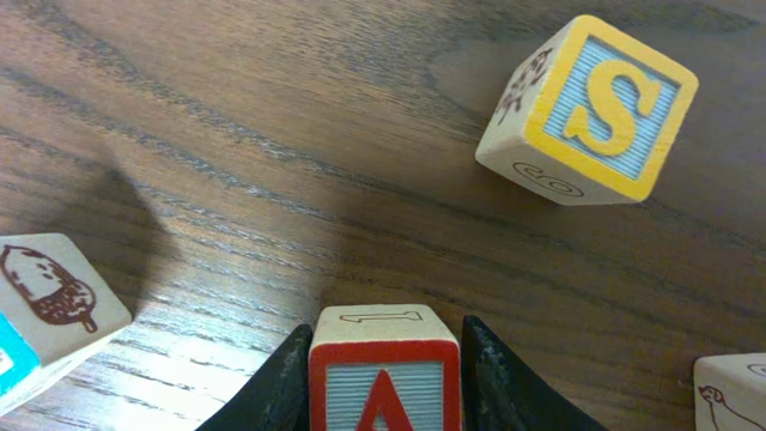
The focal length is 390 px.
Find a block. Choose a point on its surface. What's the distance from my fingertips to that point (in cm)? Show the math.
Where the fingertips would meet: at (378, 356), depth ≈ 9.5 cm
Block: at (578, 138), depth ≈ 7.8 cm
Ahead = object depth − fingertip depth = 7.8 − 9.5 = -1.7 cm
Right of the fingertips ≈ 4.1 cm
Down from the fingertips ≈ -5.0 cm
Distance = √(ahead² + right² + down²) = √((-1.7)² + 4.1² + (-5.0)²) = 6.7 cm
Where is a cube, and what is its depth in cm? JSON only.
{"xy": [62, 310], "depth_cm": 8.1}
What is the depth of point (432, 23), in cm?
10.6
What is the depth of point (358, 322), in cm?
8.7
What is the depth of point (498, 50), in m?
0.11
